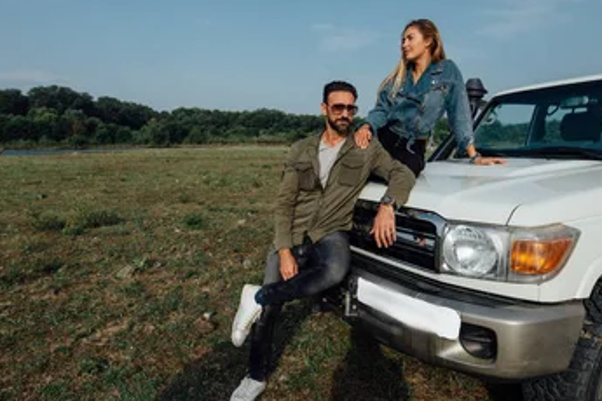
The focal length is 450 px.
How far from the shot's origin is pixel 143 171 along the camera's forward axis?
20541 millimetres

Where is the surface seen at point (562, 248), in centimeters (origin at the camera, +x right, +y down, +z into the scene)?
(123, 22, 214)

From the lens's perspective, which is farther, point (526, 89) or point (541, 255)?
point (526, 89)

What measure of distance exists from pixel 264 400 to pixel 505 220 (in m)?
1.95

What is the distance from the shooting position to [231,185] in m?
14.5

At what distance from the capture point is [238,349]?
369 cm

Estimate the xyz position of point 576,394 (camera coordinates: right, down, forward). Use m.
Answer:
(1.32, 0.93, 2.23)

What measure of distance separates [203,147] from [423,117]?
57.2 metres

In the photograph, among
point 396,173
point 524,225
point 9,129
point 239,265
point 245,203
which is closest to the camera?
point 524,225

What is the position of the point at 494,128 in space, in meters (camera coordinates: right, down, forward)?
(1.79, -0.68, 4.15)

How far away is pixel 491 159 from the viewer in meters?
3.30

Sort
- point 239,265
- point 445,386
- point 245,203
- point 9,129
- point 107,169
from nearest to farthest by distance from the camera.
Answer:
point 445,386
point 239,265
point 245,203
point 107,169
point 9,129

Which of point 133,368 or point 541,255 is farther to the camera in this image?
point 133,368

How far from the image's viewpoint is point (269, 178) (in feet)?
54.1

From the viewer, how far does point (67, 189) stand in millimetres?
14021

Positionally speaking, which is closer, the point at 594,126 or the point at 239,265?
the point at 594,126

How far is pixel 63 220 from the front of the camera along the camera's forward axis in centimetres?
845

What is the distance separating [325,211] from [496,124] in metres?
2.21

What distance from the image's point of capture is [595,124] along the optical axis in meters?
3.48

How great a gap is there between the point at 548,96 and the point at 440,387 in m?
2.55

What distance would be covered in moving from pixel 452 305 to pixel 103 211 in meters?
8.44

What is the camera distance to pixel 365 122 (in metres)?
3.30

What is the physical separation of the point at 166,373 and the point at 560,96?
151 inches
